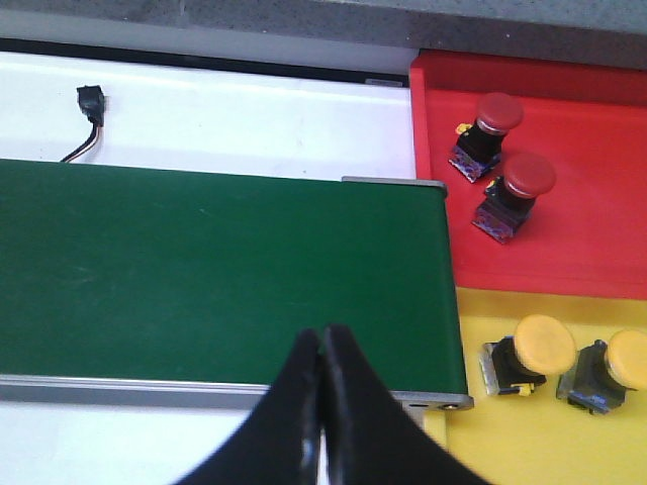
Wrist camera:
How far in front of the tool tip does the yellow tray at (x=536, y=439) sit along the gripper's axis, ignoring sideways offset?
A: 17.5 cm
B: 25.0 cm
A
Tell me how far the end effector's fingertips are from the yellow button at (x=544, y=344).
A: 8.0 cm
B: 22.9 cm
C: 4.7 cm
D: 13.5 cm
B
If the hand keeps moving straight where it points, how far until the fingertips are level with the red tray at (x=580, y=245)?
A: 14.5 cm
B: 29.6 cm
B
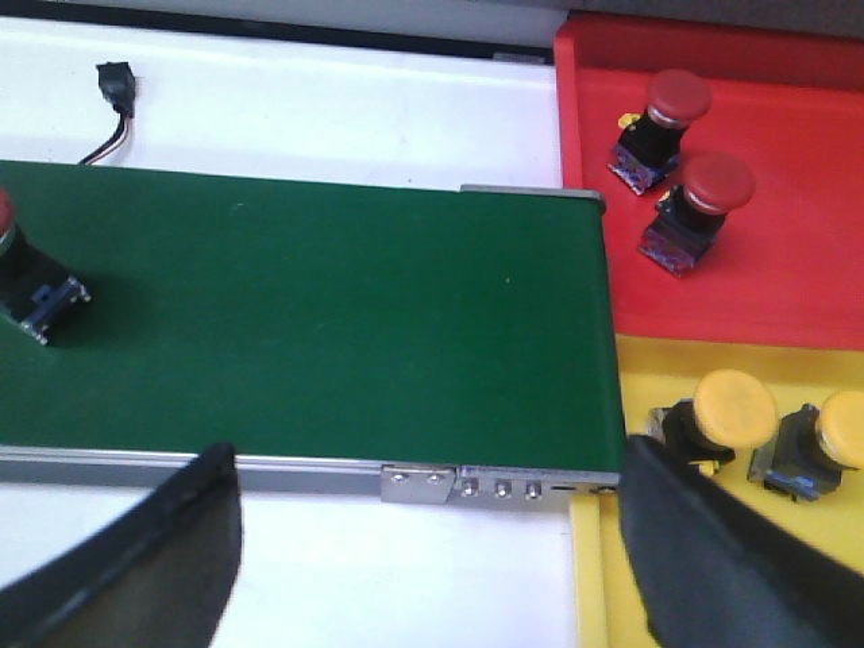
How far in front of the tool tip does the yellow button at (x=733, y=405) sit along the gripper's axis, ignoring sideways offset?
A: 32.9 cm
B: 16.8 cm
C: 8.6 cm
B
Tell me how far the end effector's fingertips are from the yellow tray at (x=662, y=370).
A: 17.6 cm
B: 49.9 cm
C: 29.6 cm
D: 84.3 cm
C
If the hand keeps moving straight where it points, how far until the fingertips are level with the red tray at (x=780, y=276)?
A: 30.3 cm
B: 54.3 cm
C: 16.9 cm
A
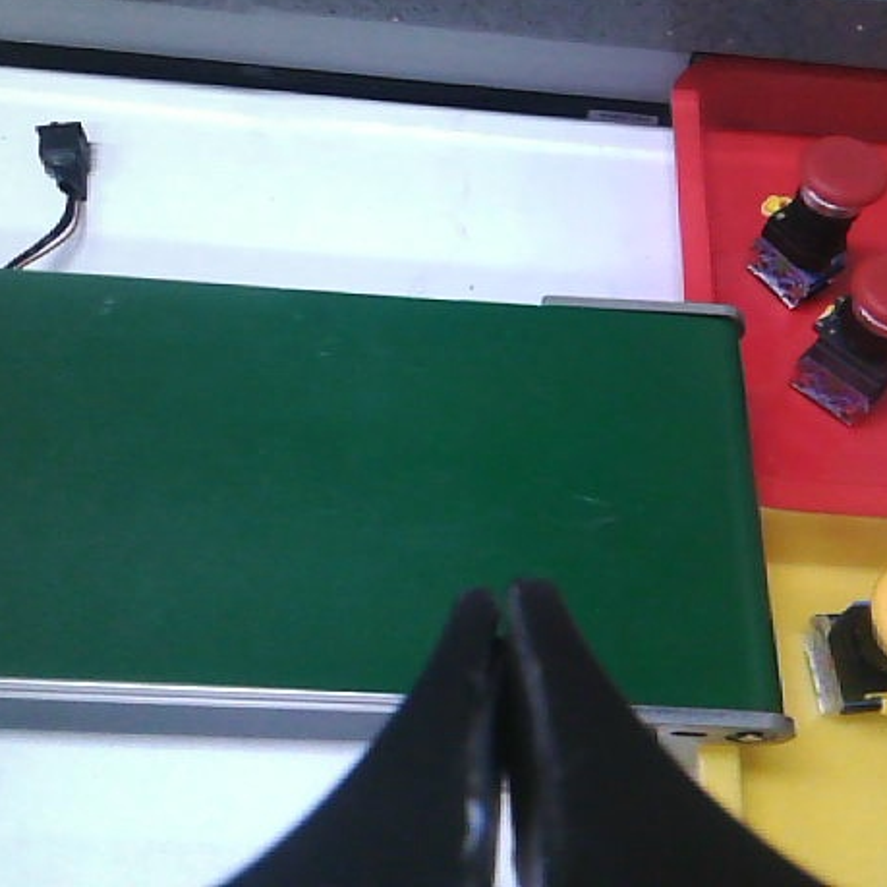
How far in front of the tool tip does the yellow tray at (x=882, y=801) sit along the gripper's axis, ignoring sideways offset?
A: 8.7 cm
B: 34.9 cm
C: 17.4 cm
C
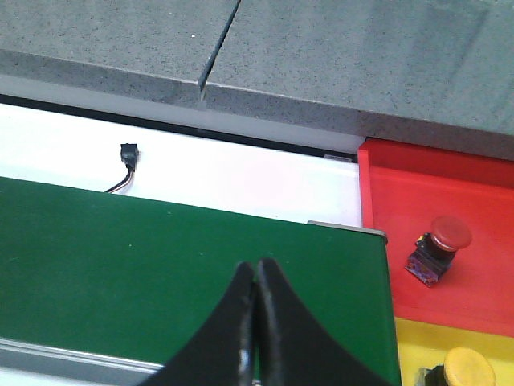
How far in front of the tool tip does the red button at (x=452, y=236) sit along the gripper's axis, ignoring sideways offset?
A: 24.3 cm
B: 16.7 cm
A
